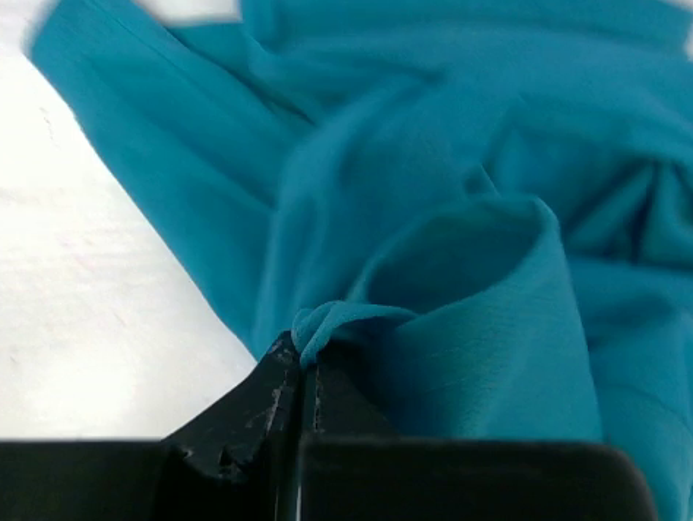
What depth would a depth sensor at the camera report for the surface at (x=24, y=116)? (Unit: centimetres) The depth is 20.1 cm.
How far is the cloth at (x=448, y=267) from me, looking through this camera? (Unit: centimetres) I'd estimate 16.4 cm.
how far away is the cloth at (x=448, y=267) from the surface at (x=15, y=384)
(Unit: centimetres) 18.1 cm
